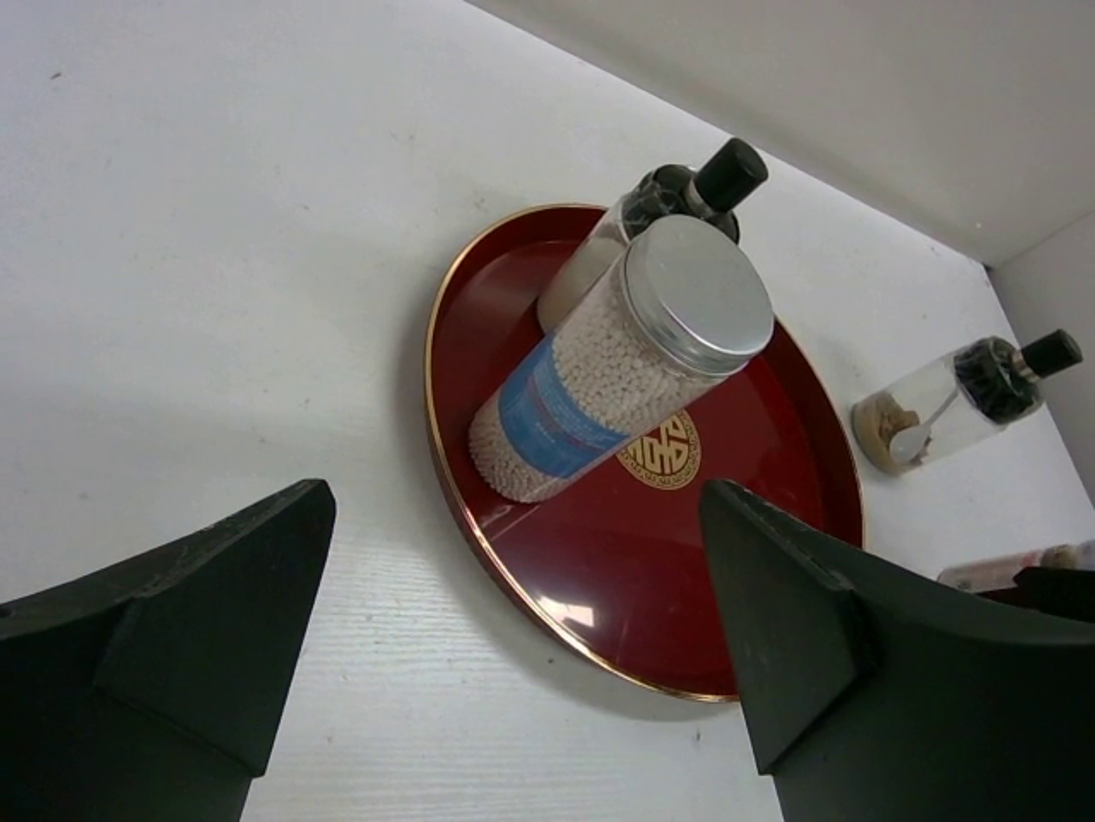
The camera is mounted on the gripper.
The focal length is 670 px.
**Which is more close to camera, the blue label at (x=553, y=435) or the red tray at (x=603, y=564)?**
the blue label

**How wide must the gripper open to fit around the bottle at (x=979, y=389)?**
62 mm

**Range to the bottle at (x=979, y=389)?**
434 mm

**Not the pixel distance, the real one: how far is the red tray at (x=603, y=564) from the bottle at (x=979, y=389)?**
290 mm

